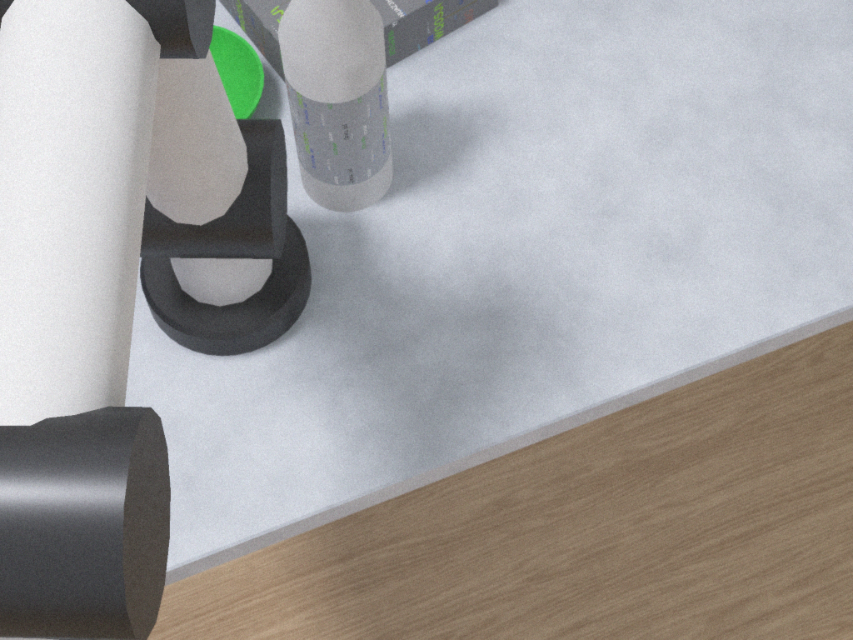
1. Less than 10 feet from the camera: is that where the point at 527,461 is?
yes
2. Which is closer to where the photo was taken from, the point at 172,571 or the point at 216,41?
the point at 172,571
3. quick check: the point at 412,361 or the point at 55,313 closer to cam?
the point at 55,313
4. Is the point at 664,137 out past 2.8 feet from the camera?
yes
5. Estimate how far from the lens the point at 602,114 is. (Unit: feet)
4.3 feet
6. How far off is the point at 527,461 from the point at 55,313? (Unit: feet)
4.7 feet
